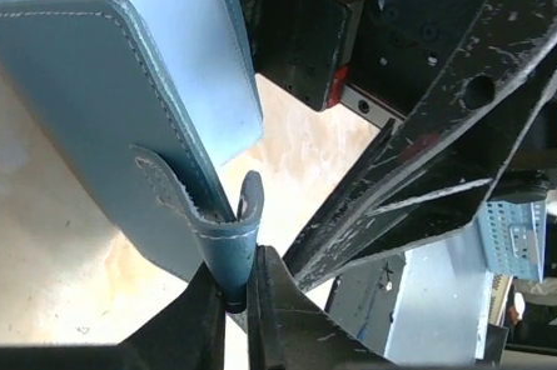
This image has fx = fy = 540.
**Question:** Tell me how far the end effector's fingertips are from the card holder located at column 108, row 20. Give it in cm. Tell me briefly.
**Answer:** Around 7.1cm to the card holder located at column 108, row 20.

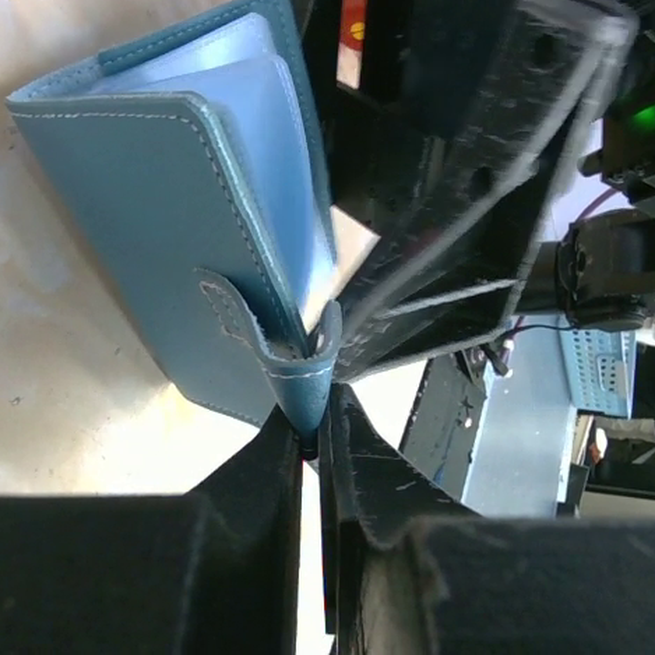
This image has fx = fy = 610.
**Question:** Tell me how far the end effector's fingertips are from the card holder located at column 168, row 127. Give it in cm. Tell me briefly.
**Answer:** Around 7.3cm to the card holder located at column 168, row 127.

